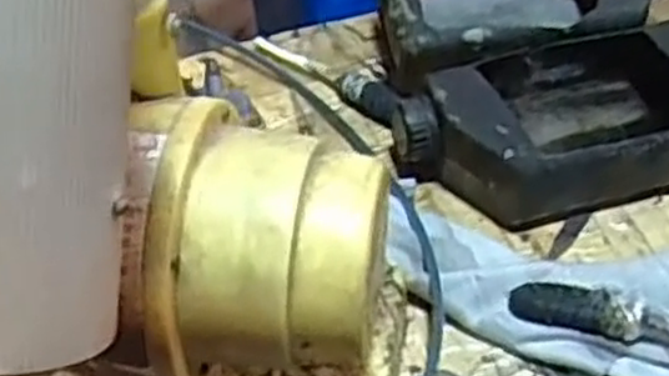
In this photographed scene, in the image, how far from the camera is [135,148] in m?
0.38

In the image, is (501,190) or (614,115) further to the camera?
(614,115)

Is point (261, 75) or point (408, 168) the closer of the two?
point (408, 168)

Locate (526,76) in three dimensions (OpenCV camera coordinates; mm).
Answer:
(135, -78, 677)

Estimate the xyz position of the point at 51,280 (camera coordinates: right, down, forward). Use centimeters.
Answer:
(-7.2, 2.3, 24.3)

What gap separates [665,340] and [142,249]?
322 millimetres

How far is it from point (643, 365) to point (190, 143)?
315mm

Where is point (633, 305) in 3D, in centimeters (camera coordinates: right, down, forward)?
(17.2, 6.7, 54.1)

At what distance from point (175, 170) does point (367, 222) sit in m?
0.08

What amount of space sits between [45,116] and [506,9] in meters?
0.59

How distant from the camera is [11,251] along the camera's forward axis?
23.7 centimetres

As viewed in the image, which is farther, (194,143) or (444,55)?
(444,55)

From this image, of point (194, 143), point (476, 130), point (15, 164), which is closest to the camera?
point (15, 164)

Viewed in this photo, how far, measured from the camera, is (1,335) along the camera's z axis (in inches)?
9.49

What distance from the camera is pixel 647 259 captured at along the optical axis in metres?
0.60

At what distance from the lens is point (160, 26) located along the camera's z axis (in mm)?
388

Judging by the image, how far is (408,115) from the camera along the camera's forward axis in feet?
2.07

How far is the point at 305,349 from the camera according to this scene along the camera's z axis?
0.39 meters

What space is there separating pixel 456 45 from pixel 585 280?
194mm

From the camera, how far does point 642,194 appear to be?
63.8 cm

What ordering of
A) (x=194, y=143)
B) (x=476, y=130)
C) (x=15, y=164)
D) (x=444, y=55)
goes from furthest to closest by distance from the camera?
(x=444, y=55)
(x=476, y=130)
(x=194, y=143)
(x=15, y=164)

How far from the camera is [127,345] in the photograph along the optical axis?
14.79 inches

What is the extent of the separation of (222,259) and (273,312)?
0.03m
